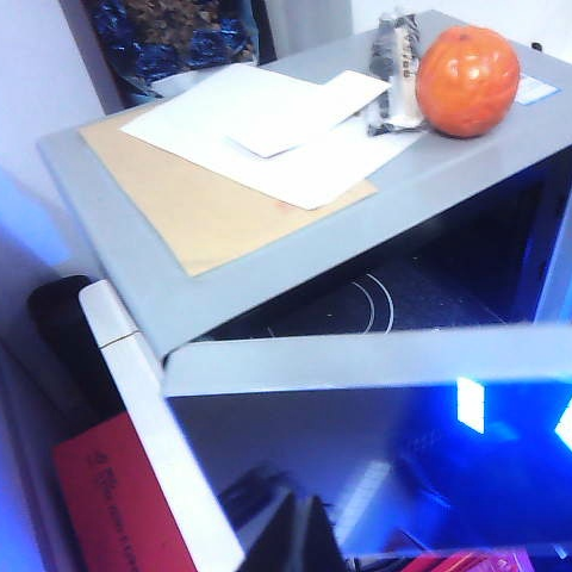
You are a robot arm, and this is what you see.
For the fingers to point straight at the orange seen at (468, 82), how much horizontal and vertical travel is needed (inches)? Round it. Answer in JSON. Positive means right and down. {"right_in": 3, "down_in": -1}
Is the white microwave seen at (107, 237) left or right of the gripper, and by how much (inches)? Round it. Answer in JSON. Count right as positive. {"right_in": -6}
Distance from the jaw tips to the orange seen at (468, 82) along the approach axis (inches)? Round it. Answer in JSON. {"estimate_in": 14}
